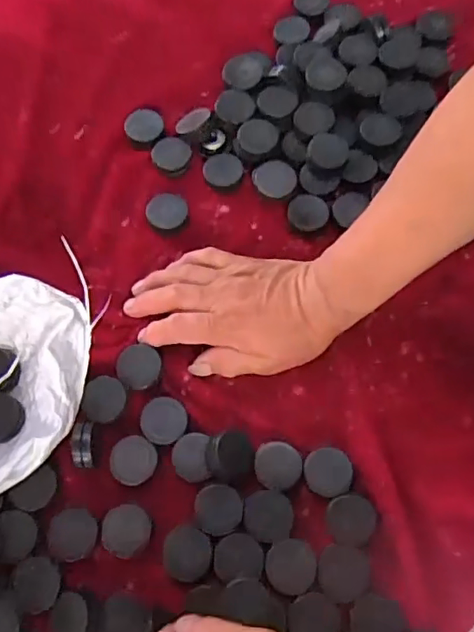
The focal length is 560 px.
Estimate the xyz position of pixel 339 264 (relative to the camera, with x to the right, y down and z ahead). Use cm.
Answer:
(7.0, -3.5, 38.6)

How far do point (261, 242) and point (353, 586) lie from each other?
26.8 cm

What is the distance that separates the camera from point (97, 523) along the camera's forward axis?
14.60 inches

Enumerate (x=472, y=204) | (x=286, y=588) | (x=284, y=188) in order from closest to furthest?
(x=472, y=204) → (x=286, y=588) → (x=284, y=188)

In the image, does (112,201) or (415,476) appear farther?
(112,201)

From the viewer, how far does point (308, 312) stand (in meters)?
0.39

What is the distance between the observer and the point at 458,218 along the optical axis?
1.078ft

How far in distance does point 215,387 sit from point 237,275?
8.5cm

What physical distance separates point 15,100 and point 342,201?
0.967ft

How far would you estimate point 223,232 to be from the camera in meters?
0.47

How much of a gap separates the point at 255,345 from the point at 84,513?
16.3 cm

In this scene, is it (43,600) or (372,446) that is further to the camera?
(372,446)

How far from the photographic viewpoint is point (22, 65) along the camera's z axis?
0.50 m

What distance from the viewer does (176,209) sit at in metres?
0.46

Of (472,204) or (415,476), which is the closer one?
(472,204)

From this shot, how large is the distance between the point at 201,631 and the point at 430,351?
0.842 ft

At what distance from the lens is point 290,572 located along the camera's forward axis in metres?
0.37

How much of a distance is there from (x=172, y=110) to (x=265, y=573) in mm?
382

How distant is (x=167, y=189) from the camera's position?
0.47 metres

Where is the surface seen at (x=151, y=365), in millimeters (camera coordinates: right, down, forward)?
(-63, 37, 412)

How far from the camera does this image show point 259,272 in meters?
0.41

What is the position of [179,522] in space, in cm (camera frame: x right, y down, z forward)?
(-3.9, 14.0, 37.5)

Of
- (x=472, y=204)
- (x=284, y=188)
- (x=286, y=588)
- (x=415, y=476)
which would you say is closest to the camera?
(x=472, y=204)
